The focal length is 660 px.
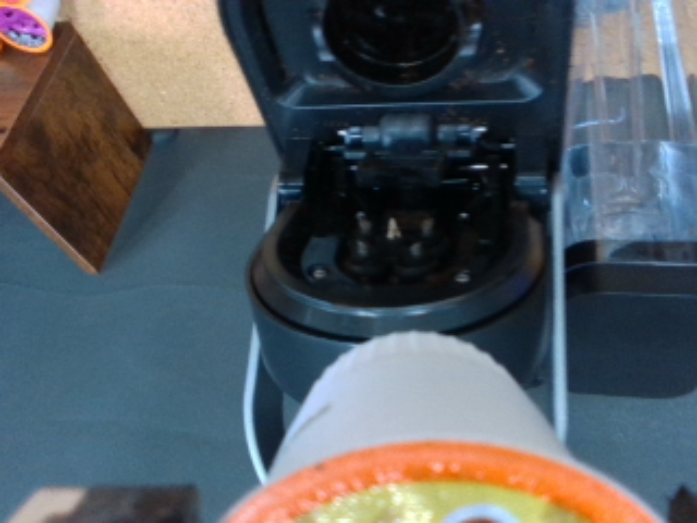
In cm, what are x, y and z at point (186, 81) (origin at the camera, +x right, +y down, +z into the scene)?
(-16.9, -17.4, 65.3)

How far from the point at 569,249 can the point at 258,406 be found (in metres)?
0.156

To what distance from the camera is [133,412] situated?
0.539 meters

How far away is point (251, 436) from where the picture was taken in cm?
25.7

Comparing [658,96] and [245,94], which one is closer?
[658,96]

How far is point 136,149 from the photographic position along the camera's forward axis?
0.707 m

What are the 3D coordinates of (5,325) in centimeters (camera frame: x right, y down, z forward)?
(-32.9, 6.1, 62.4)

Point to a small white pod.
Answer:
(423,436)

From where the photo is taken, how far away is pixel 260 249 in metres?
0.240

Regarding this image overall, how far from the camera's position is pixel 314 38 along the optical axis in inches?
9.64

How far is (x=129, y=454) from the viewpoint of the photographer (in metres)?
0.518

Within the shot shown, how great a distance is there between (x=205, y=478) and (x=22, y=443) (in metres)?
0.169

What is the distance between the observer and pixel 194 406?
53.0 cm

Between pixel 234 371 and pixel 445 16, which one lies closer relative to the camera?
pixel 445 16

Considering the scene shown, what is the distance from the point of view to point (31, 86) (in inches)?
22.37

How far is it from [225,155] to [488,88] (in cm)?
47.2

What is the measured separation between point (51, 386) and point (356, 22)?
0.460 metres
